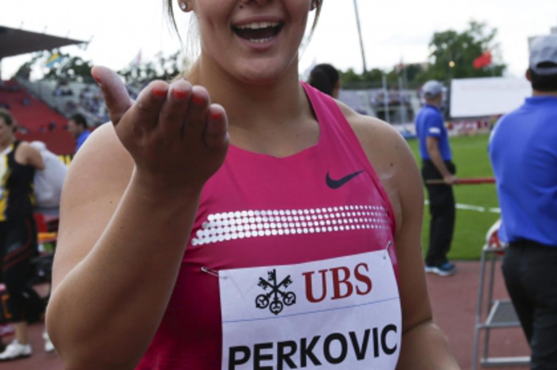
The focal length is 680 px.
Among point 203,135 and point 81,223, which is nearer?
point 203,135

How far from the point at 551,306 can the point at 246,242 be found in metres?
2.37

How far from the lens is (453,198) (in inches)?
302

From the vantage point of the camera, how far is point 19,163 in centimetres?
574

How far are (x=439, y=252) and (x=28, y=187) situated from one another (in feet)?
14.5

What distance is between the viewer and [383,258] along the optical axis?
1.46m

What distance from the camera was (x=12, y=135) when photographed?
5.90m

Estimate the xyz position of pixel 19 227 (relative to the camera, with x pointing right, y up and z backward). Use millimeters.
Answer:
(-2192, -356, -5797)

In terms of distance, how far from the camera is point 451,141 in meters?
41.2

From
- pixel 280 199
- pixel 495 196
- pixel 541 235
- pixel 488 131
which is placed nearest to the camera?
pixel 280 199

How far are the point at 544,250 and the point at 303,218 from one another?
2247mm

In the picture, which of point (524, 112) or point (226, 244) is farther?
point (524, 112)

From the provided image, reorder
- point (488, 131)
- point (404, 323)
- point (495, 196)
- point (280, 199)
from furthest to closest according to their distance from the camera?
point (488, 131) > point (495, 196) > point (404, 323) > point (280, 199)

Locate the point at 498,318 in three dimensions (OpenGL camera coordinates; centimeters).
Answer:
(156, -95, -485)

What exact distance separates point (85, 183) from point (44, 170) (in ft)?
16.2

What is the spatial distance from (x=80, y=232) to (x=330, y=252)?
487 millimetres

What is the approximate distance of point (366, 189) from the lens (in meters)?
1.50

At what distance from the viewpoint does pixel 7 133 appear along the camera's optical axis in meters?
5.84

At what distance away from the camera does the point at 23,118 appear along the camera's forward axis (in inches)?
1316

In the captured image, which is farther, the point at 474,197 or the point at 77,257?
the point at 474,197

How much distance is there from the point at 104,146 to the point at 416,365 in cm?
86

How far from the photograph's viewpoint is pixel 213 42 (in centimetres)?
135

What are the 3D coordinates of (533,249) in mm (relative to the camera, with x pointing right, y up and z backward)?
(1225, -311, -3289)
